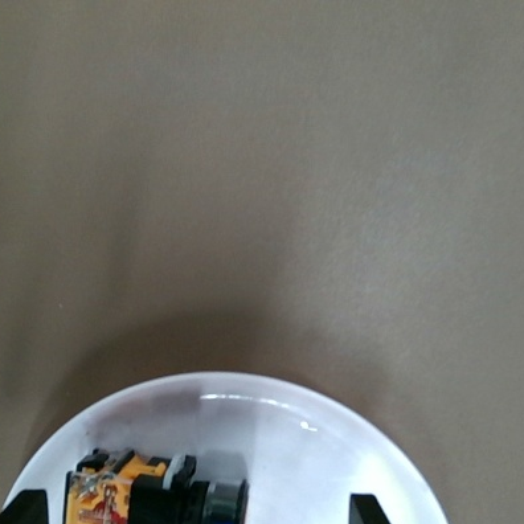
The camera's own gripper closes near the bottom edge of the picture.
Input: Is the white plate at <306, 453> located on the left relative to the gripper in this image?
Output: no
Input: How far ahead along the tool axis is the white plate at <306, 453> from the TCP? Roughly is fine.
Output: 4cm
